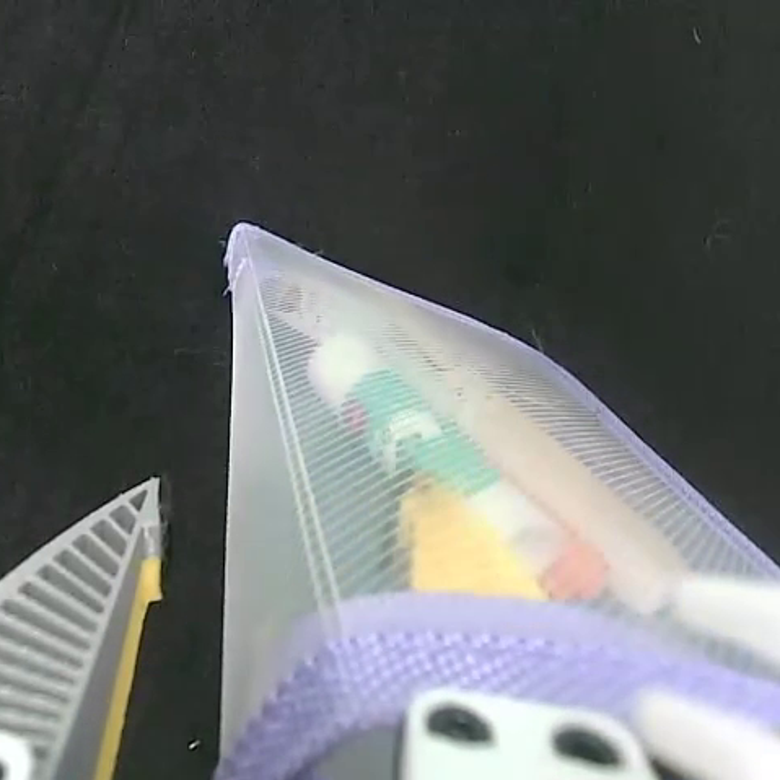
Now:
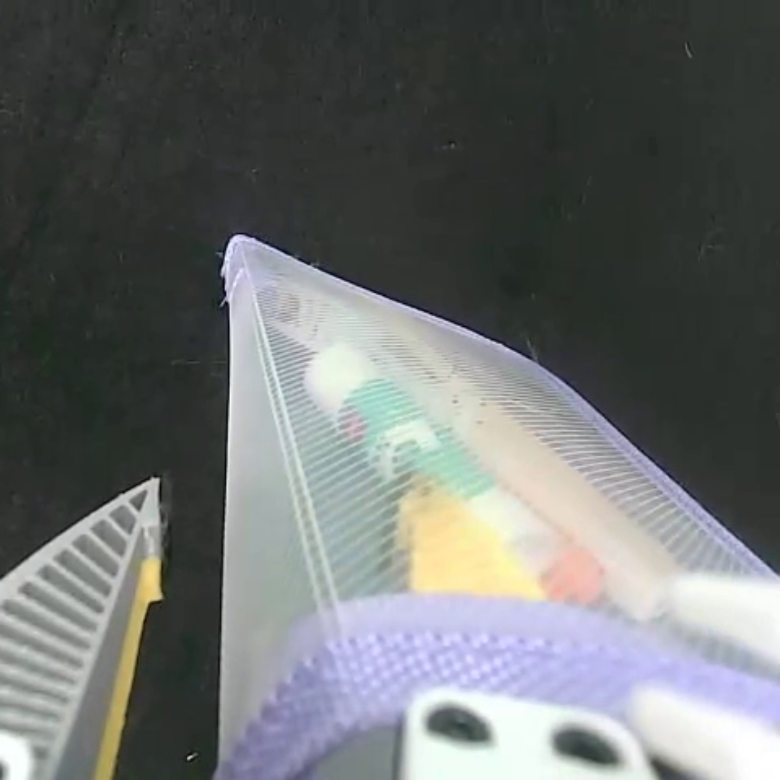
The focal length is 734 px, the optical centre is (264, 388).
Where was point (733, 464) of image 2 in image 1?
[737, 455]
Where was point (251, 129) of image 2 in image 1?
[254, 117]
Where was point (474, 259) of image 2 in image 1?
[479, 249]
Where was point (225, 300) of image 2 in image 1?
[228, 289]
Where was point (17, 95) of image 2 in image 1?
[18, 82]
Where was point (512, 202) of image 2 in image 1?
[517, 191]
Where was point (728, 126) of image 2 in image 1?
[735, 114]
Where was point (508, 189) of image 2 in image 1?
[513, 178]
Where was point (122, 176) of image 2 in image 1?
[125, 164]
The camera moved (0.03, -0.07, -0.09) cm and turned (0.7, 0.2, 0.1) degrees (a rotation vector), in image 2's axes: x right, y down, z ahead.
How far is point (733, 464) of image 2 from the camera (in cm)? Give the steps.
In image 1: (737, 455)
Lens distortion: small
Corrected for the turn = (737, 455) rotated by (-0.7, -0.2, -0.1) degrees = (734, 463)
Shift in x = 734 − 733 = 1 px, too small to triangulate
Depth by eye ≈ 30.3 cm
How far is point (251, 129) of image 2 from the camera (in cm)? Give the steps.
In image 1: (254, 117)
Lens distortion: small
Corrected for the turn = (254, 117) rotated by (-0.7, -0.2, -0.1) degrees = (251, 127)
Shift in y = 127 − 129 = -2 px, too small to triangulate
Depth by eye ≈ 28.7 cm
